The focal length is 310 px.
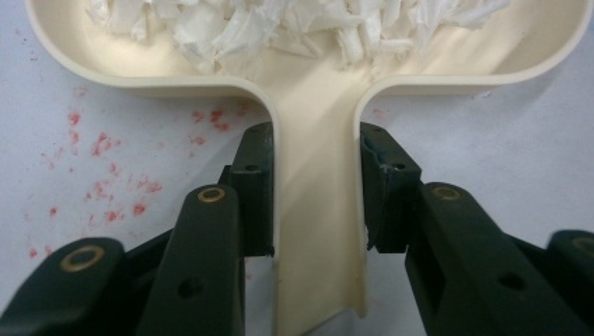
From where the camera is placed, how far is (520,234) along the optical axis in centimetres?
10.9

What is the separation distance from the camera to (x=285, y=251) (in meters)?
0.10

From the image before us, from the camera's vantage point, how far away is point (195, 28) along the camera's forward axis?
0.322 ft

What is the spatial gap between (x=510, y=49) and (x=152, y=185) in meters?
0.13

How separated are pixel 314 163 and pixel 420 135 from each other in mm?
42

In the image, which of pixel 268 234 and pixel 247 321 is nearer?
pixel 268 234

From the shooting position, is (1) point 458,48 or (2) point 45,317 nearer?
(2) point 45,317

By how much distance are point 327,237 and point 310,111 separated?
42mm

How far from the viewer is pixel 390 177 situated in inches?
2.81

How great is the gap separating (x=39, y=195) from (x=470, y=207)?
0.14 meters

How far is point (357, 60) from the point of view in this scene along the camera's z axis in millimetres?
99

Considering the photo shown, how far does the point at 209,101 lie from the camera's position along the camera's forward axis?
0.11m

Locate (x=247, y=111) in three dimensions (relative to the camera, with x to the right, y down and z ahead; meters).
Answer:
(-0.017, -0.019, 0.103)

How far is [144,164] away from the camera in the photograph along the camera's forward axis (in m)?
0.11

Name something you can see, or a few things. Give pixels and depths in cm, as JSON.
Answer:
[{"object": "pan handle", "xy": [320, 205], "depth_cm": 10.1}, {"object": "pan floor", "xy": [311, 81], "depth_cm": 10.2}]

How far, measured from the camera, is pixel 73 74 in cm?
11.1

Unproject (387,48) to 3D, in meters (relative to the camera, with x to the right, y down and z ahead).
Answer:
(0.029, -0.039, 0.098)
